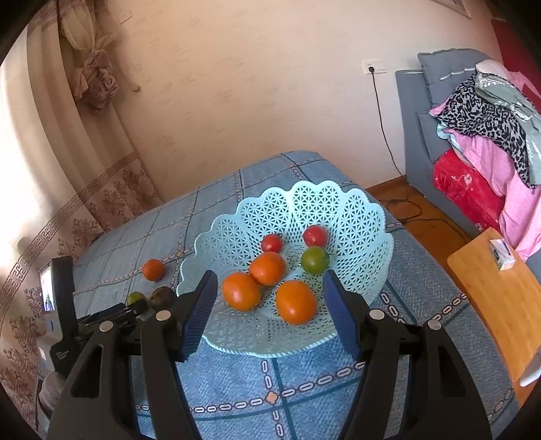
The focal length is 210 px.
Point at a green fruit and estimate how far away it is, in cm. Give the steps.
Location: (314, 260)
Opposite edges: (304, 270), (325, 250)
Size in pixels = √((325 − 304)² + (270 − 250)²) = 29 px
Actual size ≈ 2.9 cm
Depth = focal length × actual size / size in pixels = 210 × 2.9 / 29 = 21.0 cm
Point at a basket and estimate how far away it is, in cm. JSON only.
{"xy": [359, 246], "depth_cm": 19.6}
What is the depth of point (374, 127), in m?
1.135
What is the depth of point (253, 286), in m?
0.196
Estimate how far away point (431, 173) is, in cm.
103.9
